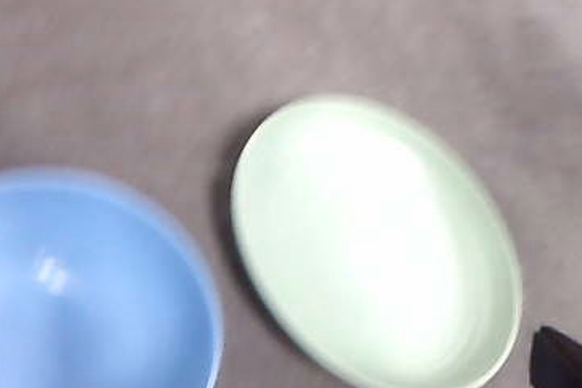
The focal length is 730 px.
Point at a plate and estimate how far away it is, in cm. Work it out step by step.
Pixel: (373, 248)
Edges: (268, 118), (486, 383)
Apparent span = √((486 − 268)² + (383 − 118)²) = 343 px
Actual span ≈ 19.9 cm
Distance from the camera = focal length × actual span / apparent span = 730 × 19.9 / 343 = 42.4 cm
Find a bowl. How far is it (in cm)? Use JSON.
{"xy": [50, 329], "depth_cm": 33.8}
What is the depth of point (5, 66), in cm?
41.1
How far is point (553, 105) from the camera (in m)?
0.651
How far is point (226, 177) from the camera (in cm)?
44.1
